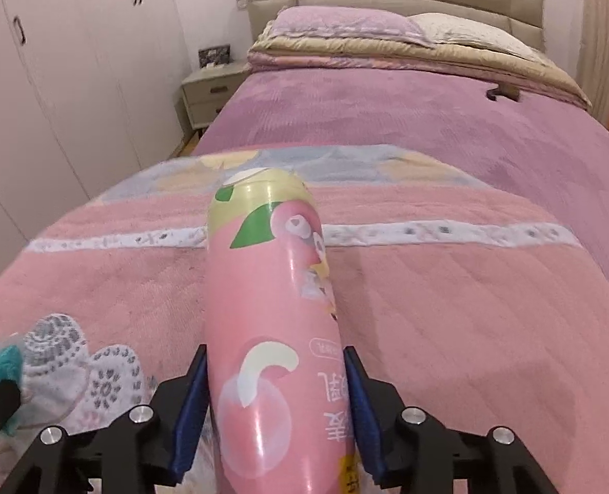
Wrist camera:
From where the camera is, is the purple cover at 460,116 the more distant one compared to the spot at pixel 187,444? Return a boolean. true
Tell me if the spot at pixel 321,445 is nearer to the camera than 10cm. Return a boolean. true
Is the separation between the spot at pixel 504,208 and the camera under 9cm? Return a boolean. false
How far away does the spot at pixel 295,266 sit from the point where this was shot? around 11.0cm
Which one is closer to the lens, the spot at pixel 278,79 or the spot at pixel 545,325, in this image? the spot at pixel 545,325
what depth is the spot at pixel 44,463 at around 3.9cm
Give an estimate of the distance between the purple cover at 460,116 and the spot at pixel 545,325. around 81.9cm
